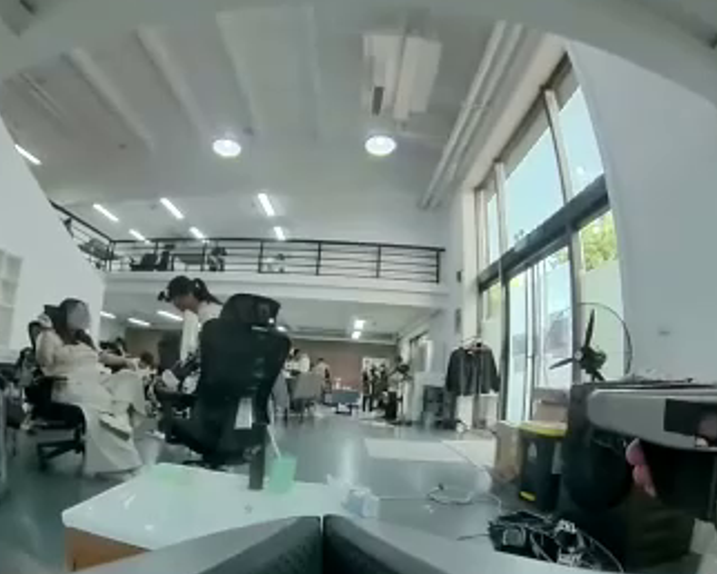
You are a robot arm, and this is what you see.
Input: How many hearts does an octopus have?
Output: Three hearts
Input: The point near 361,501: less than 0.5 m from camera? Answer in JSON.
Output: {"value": false}
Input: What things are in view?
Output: An office with people, desk chairs, a white table, a fan, a hanging jacket, tall windows and a railed balcony.
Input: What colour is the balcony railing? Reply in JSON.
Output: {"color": "black"}
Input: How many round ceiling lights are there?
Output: Two
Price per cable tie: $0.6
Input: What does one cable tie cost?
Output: $0.6
